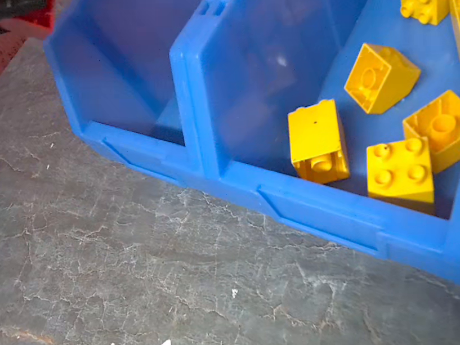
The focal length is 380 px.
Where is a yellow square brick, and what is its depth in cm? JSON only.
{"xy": [317, 143], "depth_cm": 23.7}
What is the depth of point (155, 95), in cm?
36.2
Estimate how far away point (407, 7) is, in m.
0.280
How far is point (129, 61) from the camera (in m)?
0.335
